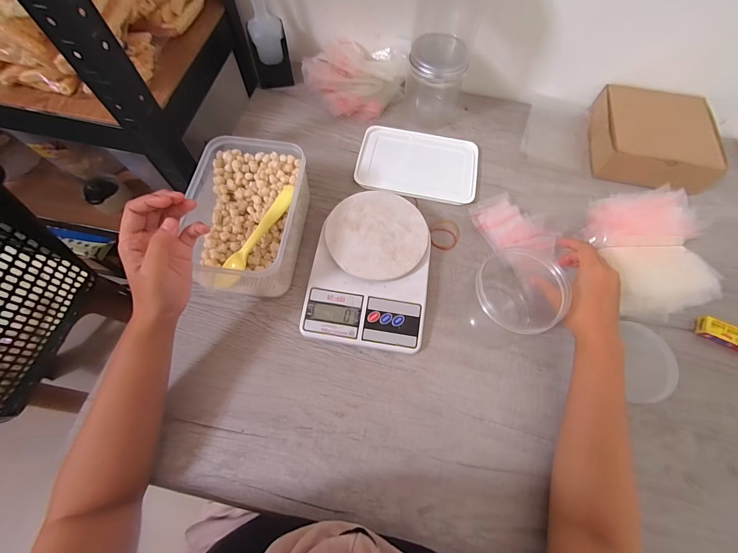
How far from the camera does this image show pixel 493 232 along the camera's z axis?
18.24 inches

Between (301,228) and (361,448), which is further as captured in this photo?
(301,228)

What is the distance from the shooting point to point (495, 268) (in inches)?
17.90

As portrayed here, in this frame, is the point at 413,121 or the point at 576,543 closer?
the point at 576,543

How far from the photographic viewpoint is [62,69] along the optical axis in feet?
1.379

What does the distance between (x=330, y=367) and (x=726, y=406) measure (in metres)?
0.493

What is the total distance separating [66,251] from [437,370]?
2.470ft

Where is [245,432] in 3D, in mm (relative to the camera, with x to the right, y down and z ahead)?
(-140, 178, 365)

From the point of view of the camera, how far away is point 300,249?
456mm

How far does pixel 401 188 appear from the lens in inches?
19.99

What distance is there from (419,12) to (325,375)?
19.38 inches

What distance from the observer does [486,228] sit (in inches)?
18.46

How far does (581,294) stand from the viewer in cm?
36.9

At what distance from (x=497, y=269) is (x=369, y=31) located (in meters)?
0.474

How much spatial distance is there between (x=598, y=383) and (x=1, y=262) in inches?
33.69

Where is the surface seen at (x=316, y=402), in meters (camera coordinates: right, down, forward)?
(-0.062, 0.148, 0.379)

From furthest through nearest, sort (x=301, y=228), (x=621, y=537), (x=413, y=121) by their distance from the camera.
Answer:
(x=413, y=121) > (x=301, y=228) > (x=621, y=537)

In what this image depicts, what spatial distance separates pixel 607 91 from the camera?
544 mm

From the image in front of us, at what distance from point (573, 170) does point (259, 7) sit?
0.571 meters

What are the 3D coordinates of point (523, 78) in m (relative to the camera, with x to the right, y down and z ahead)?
(0.271, -0.348, 0.564)

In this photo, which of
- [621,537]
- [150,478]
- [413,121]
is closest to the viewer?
[621,537]

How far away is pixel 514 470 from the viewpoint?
363 mm
